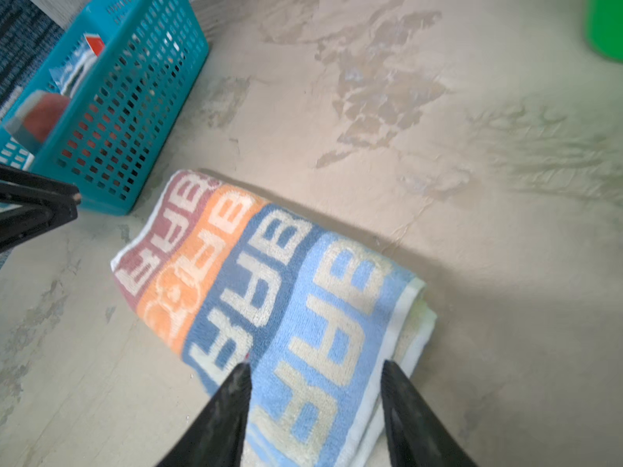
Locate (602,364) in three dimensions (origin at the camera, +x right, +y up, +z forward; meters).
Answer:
(0.131, -0.055, 0.117)

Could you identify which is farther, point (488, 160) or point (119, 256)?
point (119, 256)

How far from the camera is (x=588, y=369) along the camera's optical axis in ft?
0.39

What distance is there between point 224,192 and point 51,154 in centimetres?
17.4

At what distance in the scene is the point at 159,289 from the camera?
0.711ft

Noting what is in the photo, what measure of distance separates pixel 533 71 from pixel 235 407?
0.25m

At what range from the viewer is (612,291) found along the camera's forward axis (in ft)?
0.41

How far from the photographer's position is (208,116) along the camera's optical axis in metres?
0.34

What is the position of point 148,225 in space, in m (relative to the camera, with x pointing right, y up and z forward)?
(-0.164, 0.008, 0.268)

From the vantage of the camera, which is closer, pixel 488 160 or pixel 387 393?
pixel 387 393

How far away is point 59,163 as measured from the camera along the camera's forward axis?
25.9 centimetres

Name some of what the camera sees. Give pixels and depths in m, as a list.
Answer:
- towel (269, 283): 0.175 m

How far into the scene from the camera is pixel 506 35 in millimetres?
195

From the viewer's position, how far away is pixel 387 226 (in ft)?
0.60

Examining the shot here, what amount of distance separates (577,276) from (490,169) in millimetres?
72

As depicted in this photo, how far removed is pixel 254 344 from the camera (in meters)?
0.17

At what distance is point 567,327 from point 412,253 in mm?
80
